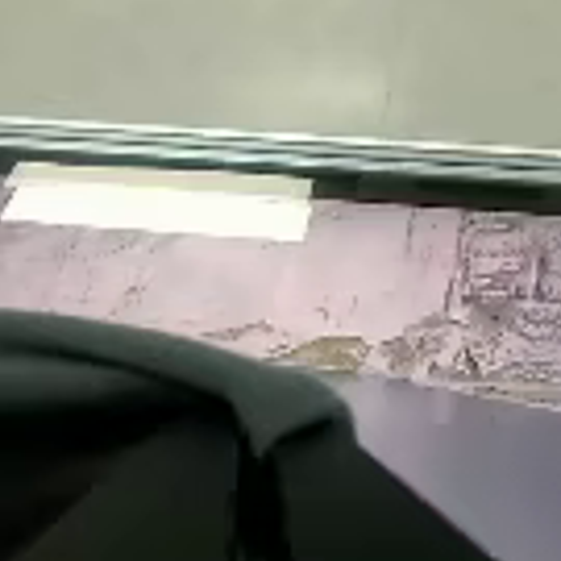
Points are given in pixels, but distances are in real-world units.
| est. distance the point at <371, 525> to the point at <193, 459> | 3 cm |
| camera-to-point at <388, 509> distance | 11 cm |
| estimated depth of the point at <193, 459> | 13 cm |
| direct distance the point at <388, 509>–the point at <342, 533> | 1 cm |
